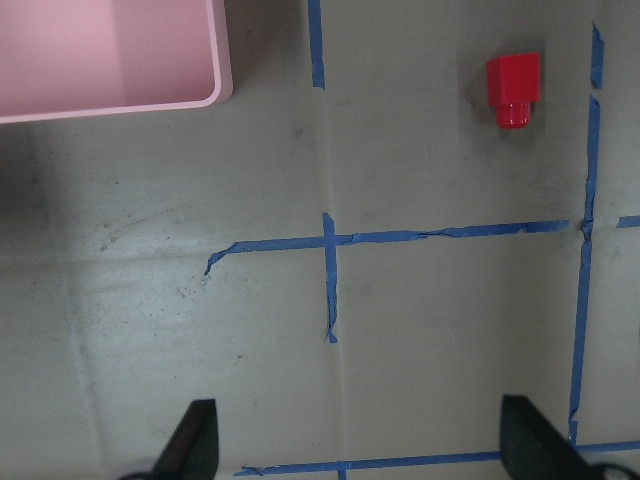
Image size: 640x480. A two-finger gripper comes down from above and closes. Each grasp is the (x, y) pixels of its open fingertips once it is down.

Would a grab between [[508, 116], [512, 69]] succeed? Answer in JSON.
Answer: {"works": false, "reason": "too_narrow"}

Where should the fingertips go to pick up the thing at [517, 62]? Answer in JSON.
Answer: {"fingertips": [[506, 145], [508, 39]]}

